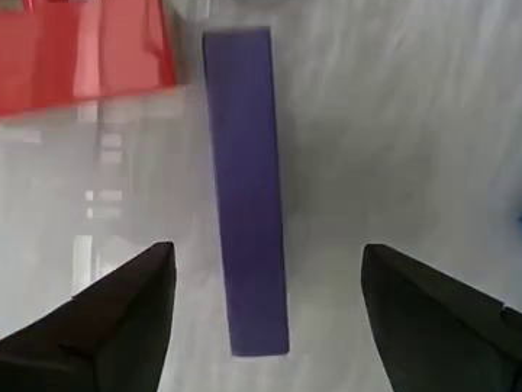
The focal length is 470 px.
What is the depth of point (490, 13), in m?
0.116
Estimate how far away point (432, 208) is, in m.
0.128
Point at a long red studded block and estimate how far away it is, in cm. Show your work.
Pixel: (71, 51)
Opposite edges: (0, 14), (17, 114)
Apparent size = sqrt((17 - 0)^2 + (114 - 14)^2) = 101 px
Real size: about 1.9 cm
Depth = focal length * real size / apparent size = 470 * 1.9 / 101 = 8.8 cm
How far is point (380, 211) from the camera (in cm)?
12.8
